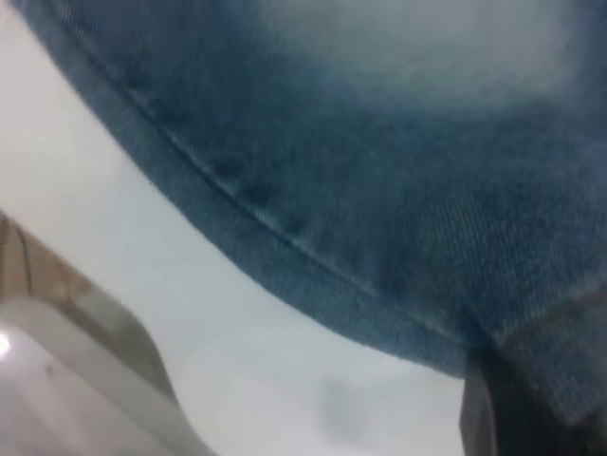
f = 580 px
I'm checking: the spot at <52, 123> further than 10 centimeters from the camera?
Yes
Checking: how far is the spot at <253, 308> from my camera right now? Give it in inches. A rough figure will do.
10 inches
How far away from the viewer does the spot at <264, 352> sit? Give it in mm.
250 millimeters
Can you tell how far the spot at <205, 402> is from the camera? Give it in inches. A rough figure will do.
10 inches
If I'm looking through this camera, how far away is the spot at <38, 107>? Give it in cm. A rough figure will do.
26 centimeters
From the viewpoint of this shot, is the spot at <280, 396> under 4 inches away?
No
